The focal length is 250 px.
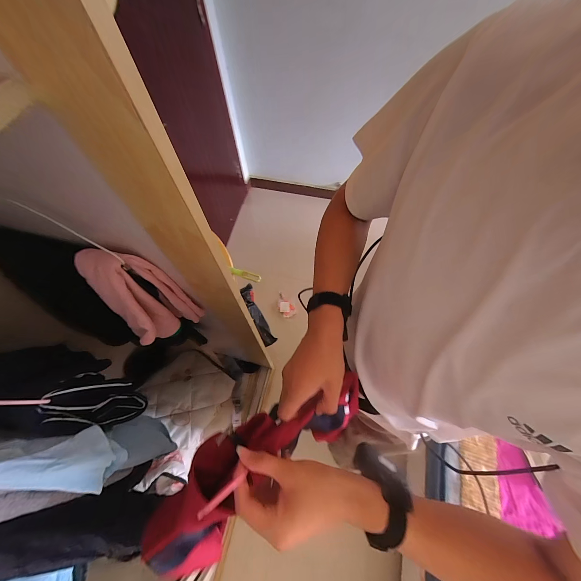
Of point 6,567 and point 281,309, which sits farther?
point 281,309

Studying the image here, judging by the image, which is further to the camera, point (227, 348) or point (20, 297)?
point (227, 348)

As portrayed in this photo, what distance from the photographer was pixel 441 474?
3.084ft

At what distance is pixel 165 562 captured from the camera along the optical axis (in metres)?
0.379

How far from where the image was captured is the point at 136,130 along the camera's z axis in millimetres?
230

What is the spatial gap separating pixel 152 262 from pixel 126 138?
0.287 meters

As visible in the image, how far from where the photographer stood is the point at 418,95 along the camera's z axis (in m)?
0.250

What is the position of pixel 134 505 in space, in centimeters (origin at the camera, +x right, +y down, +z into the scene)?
(-33.9, 46.8, 54.6)

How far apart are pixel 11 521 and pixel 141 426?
0.249 m

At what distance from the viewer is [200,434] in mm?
1064

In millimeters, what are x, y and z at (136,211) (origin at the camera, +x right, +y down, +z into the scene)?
(-209, -108, 341)

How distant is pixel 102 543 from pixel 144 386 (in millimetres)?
727

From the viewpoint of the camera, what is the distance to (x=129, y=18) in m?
0.684

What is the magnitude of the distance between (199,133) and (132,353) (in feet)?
3.880

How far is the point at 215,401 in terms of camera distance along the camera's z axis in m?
1.119

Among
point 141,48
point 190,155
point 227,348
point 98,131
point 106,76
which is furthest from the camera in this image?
point 190,155

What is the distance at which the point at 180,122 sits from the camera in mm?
1226

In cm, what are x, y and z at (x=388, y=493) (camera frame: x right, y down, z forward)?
(11.9, 24.8, 30.5)

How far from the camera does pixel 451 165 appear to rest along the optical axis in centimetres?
21.8

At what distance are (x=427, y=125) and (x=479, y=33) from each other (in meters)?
0.063

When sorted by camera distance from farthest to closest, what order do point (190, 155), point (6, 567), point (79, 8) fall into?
point (190, 155)
point (6, 567)
point (79, 8)

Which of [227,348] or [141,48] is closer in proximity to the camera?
[141,48]

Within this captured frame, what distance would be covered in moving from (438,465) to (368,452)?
87.4 centimetres
